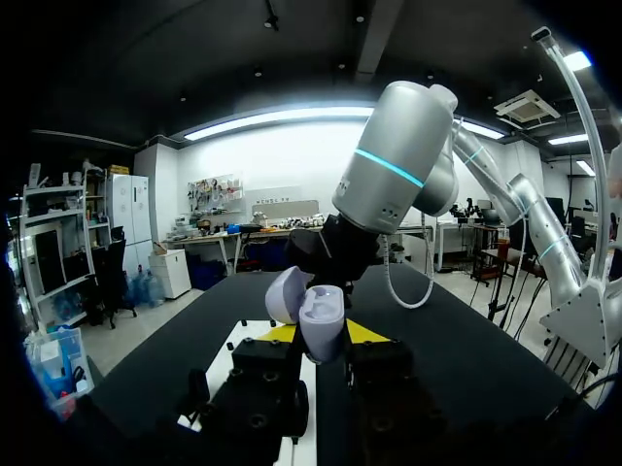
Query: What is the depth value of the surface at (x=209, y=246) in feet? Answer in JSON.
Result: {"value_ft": 9.9}
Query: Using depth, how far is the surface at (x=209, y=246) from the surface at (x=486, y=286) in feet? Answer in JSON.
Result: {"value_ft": 13.6}
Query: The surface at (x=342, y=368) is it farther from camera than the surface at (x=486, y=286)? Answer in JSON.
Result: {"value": false}
